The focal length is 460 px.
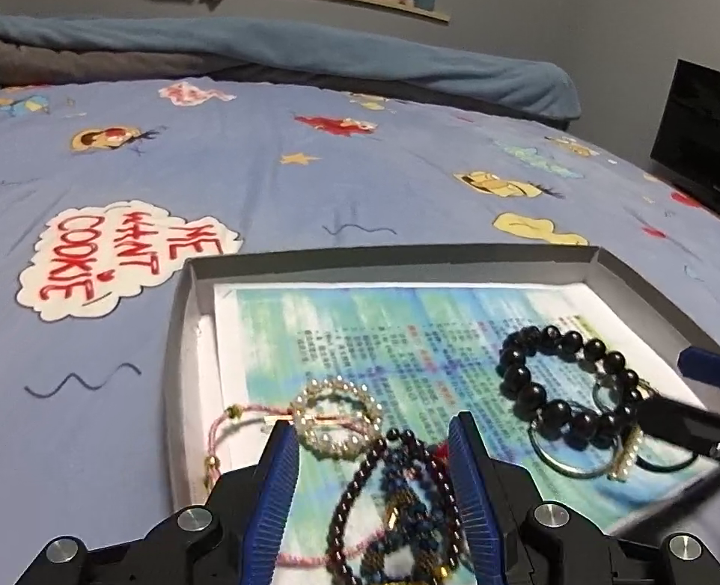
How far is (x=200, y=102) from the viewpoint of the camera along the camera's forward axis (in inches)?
27.39

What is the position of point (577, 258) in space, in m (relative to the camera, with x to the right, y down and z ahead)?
(0.163, -0.027, 0.319)

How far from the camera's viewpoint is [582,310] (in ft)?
0.98

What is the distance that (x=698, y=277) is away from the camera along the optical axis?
0.41 meters

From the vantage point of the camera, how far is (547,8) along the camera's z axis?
82.29 inches

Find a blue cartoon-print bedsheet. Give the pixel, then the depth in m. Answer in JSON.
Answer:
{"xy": [4, 242], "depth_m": 0.262}

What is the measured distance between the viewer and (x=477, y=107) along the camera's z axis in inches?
43.80

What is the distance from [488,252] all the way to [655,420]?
164 mm

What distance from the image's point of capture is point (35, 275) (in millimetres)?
238

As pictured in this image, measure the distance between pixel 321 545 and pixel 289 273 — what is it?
151 millimetres

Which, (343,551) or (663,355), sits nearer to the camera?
(343,551)

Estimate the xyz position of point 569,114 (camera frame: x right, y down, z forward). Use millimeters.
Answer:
(594, -522, 1161)

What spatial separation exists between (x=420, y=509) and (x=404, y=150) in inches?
21.02

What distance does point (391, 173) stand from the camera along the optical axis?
0.51 m

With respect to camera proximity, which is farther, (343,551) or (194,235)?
(194,235)

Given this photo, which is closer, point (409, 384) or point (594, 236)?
point (409, 384)

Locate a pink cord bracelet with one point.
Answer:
[236, 429]

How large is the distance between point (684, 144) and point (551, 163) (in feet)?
3.70

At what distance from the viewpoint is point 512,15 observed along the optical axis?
209.3 cm

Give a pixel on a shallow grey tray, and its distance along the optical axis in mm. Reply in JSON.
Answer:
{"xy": [378, 257], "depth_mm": 269}
